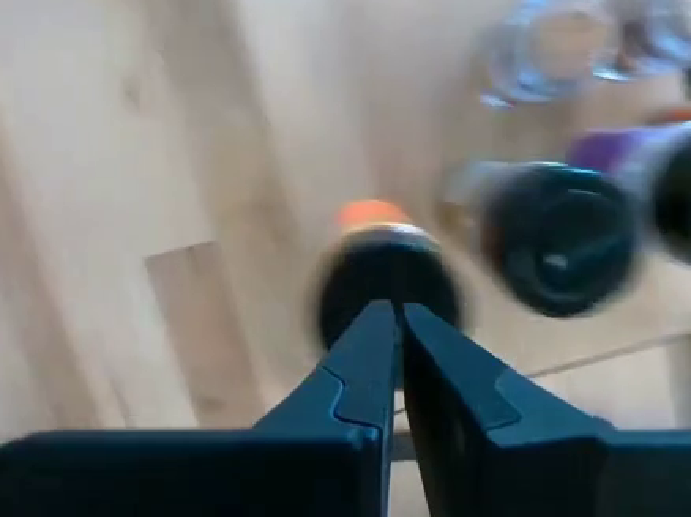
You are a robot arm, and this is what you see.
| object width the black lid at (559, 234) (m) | 0.04 |
